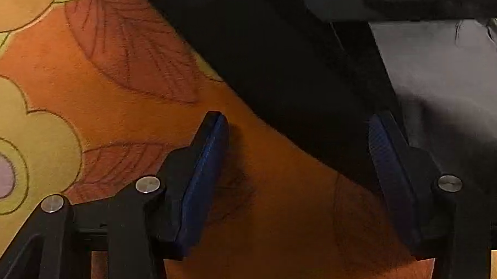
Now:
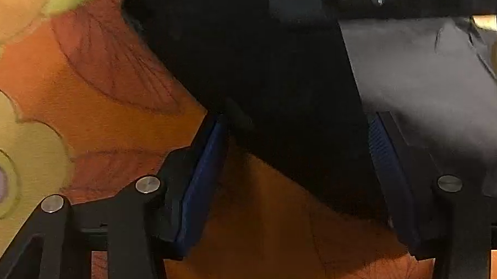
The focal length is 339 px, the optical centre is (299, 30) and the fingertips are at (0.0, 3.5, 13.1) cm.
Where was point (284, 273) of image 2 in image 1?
[304, 271]
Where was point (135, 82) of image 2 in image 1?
[152, 71]
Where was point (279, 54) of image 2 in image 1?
[301, 44]
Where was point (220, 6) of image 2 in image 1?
out of view
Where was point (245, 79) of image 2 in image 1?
[266, 69]
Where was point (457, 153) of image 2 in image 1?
[480, 149]
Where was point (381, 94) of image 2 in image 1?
[406, 85]
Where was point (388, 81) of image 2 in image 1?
[412, 73]
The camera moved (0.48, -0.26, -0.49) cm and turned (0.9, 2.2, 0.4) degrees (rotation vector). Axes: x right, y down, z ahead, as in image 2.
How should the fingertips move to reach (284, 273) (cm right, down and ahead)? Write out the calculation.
Same point in image 1: (304, 271)
Lens distortion: too large to triangulate
Estimated depth ~ 11.2 cm
Right of the camera ~ -0.6 cm
Down from the camera ~ 9.9 cm
From the fingertips = (right, down, depth) - fingertips = (-0.6, 9.9, 11.2) - (0.0, 3.5, 13.1) = (-0.6, 6.4, -1.9) cm
Between the fingers? no
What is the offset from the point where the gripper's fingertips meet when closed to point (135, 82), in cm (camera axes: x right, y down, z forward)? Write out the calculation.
Same point in image 1: (152, 71)
Lens distortion: too large to triangulate
Estimated depth ~ 12.8 cm
Right of the camera ~ -6.8 cm
Down from the camera ~ 2.2 cm
From the fingertips = (right, down, depth) - fingertips = (-6.8, 2.2, 12.8) - (0.0, 3.5, 13.1) = (-6.8, -1.3, -0.3) cm
Between the fingers? no
